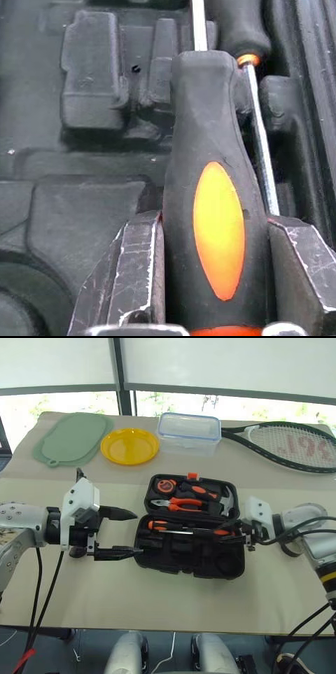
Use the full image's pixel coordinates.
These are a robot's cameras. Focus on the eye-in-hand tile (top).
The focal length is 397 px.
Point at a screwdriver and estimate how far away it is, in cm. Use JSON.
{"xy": [217, 227], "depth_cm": 8.2}
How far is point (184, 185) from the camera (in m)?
0.088
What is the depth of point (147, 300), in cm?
6.3
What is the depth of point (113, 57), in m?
0.136
